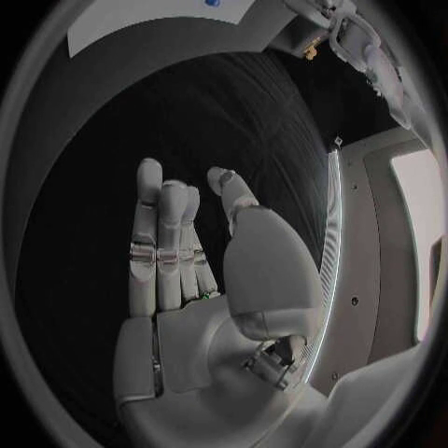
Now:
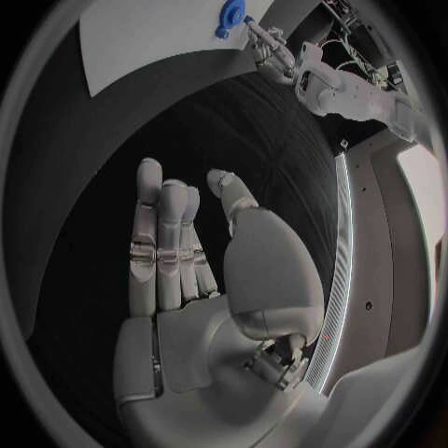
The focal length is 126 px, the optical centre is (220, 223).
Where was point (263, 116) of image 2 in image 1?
[257, 103]
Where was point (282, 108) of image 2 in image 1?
[277, 98]
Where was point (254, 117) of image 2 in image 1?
[247, 102]
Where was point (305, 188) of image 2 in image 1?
[296, 179]
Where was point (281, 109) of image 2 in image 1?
[276, 99]
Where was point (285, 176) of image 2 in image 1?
[276, 165]
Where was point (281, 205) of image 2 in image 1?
[271, 194]
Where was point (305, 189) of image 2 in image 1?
[296, 181]
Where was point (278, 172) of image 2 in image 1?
[269, 160]
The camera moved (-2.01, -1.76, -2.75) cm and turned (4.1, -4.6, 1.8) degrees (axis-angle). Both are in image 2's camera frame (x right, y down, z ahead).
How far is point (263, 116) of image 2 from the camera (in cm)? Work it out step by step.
Same point in image 1: (257, 103)
Lens distortion: too large to triangulate
Estimated depth ~ 102.0 cm
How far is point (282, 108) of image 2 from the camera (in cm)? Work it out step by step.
Same point in image 1: (277, 98)
Lens distortion: too large to triangulate
Estimated depth ~ 121.8 cm
